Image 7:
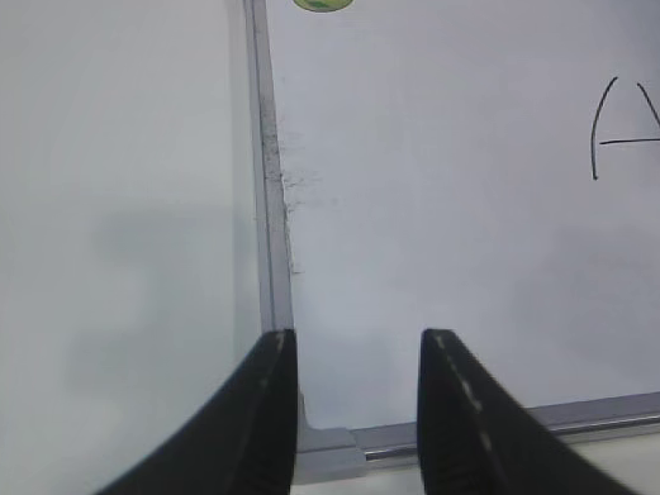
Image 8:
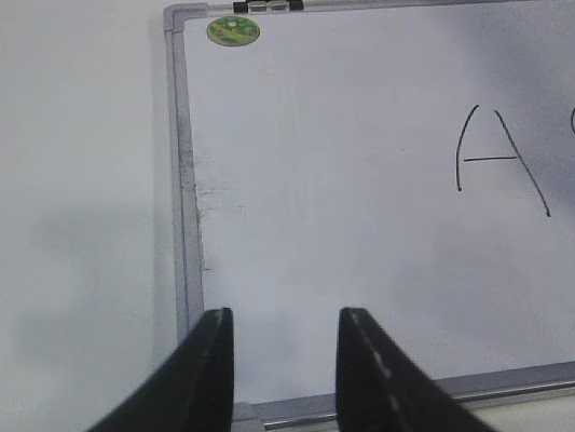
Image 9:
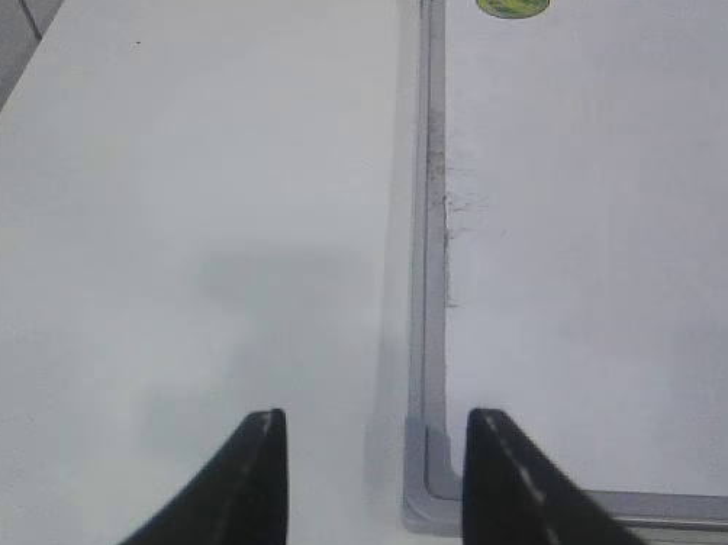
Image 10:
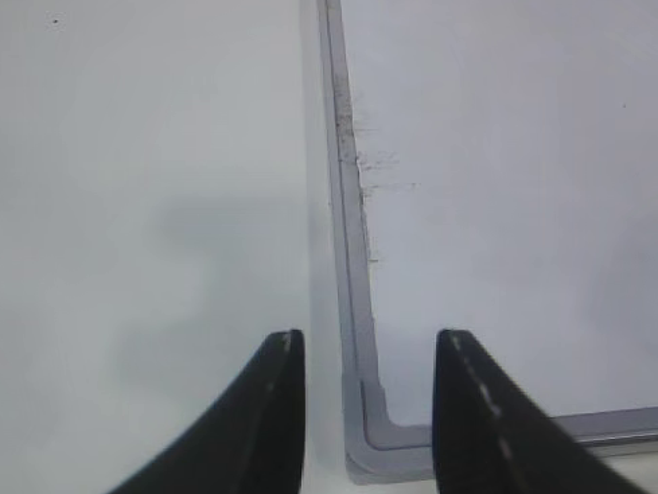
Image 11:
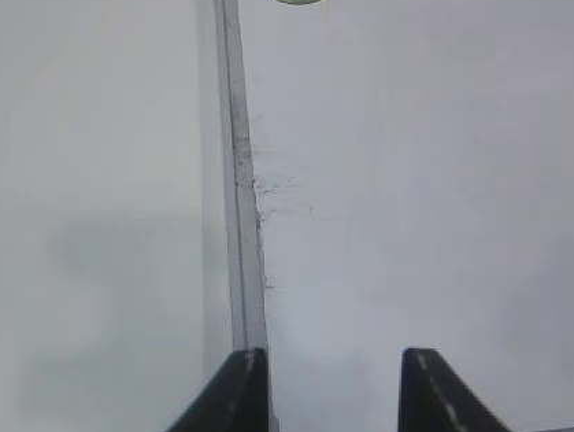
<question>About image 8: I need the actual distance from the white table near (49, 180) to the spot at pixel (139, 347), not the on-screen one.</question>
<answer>About 0.155 metres apart.</answer>
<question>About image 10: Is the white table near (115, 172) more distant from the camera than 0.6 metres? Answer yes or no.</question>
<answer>No</answer>
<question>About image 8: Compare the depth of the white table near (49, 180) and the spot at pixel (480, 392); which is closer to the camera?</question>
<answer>The spot at pixel (480, 392) is nearer the lens.</answer>
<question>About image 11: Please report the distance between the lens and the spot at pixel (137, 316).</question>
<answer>Close to 0.349 metres.</answer>
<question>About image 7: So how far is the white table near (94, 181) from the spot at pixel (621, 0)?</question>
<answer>Roughly 0.421 metres.</answer>
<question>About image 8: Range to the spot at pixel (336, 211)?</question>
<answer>About 0.382 metres from the camera.</answer>
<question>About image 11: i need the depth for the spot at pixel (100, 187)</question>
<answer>It's roughly 0.403 metres from the lens.</answer>
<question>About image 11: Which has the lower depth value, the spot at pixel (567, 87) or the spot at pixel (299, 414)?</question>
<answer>It looks like the spot at pixel (299, 414) is nearer.</answer>
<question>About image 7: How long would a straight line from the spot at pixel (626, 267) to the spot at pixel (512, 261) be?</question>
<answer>I'd say 0.063 metres.</answer>
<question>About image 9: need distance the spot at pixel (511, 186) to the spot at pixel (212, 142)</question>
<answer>That's roughly 0.184 metres.</answer>
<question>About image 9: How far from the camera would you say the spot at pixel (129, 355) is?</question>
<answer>That's 0.353 metres.</answer>
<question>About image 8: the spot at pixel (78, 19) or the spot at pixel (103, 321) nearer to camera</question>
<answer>The spot at pixel (103, 321).</answer>
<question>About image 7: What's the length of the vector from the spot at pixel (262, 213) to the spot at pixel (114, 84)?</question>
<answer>~0.165 metres</answer>
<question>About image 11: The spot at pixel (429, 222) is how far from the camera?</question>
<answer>Somewhere near 0.371 metres.</answer>
